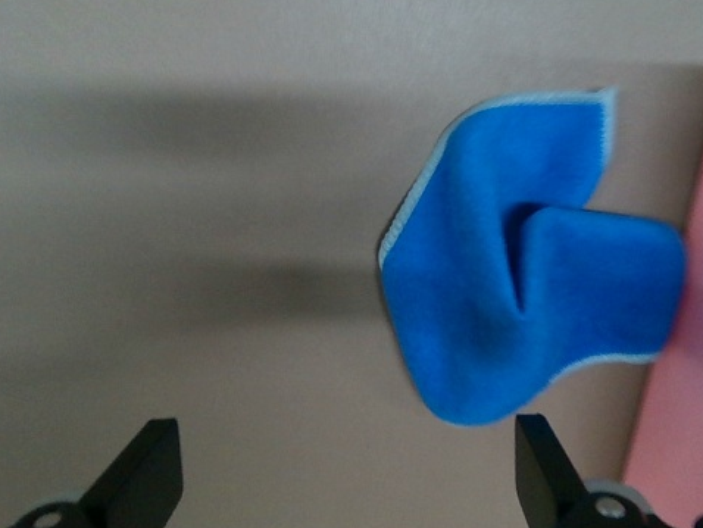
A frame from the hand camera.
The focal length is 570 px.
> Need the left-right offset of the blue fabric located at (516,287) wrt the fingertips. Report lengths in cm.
Estimate: 7.7 cm to the right.
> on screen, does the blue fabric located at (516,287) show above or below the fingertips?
The blue fabric located at (516,287) appears above the fingertips in the photo.
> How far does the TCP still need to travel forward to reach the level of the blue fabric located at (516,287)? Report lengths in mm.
Around 125 mm to go.
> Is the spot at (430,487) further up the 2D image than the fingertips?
No.
